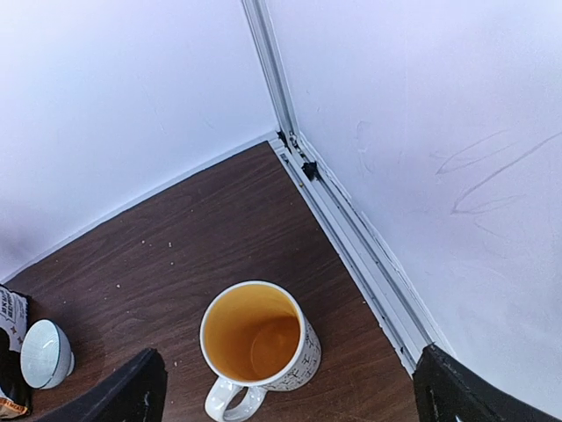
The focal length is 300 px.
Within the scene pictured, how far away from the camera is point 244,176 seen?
501 mm

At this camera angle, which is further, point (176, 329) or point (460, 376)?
point (176, 329)

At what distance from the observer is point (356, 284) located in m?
0.349

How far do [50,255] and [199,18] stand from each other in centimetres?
55.6

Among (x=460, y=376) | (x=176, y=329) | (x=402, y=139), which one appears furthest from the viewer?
(x=176, y=329)

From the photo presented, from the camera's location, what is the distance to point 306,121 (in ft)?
1.527

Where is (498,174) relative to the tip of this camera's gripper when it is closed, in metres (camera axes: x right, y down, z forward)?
(0.128, -0.075, 0.057)

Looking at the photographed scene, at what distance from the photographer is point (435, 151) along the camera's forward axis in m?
0.203

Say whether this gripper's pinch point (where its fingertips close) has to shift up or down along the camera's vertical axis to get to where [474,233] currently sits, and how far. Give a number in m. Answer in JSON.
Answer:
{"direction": "up", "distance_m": 0.036}

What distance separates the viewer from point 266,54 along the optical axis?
0.439 metres

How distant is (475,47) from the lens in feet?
0.402

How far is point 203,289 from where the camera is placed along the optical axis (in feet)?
1.267

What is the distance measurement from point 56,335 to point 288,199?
42.9 centimetres

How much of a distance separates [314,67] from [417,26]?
0.199 meters

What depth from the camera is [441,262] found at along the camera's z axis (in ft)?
0.828

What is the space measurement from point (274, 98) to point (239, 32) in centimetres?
13.6

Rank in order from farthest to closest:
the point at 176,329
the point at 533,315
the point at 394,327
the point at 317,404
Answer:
the point at 176,329, the point at 394,327, the point at 317,404, the point at 533,315

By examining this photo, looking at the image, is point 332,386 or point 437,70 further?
point 332,386

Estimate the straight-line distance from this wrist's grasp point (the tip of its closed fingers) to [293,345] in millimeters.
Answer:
238

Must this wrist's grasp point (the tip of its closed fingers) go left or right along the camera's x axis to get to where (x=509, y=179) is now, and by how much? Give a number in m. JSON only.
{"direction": "right", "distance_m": 0.130}

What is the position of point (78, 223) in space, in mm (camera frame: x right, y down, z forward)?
(-435, 31, 523)

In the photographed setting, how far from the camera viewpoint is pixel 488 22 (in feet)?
0.344

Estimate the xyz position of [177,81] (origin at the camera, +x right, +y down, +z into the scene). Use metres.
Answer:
(-0.175, -0.207, 0.434)

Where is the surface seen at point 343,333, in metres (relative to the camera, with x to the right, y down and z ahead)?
(0.066, 0.141, 0.315)

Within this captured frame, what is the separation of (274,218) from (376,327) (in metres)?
0.210

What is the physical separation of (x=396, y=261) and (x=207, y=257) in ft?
0.850

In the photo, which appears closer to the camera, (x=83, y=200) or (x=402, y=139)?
(x=402, y=139)
